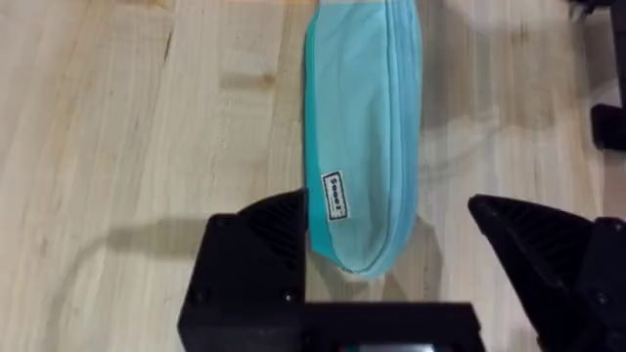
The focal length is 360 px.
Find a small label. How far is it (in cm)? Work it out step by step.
Position in the image: (331, 179)
Edge pixels: (332, 173), (339, 219)
Span in the image = sqrt((339 - 332)^2 + (219 - 173)^2) = 47 px
Physical span: about 3.4 cm
Depth = focal length * physical span / span in the image = 360 * 3.4 / 47 = 26.0 cm
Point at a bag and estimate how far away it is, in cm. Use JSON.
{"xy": [364, 39], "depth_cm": 24.8}
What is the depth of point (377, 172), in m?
0.23
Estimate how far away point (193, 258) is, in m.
0.27
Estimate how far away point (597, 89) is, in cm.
37.7
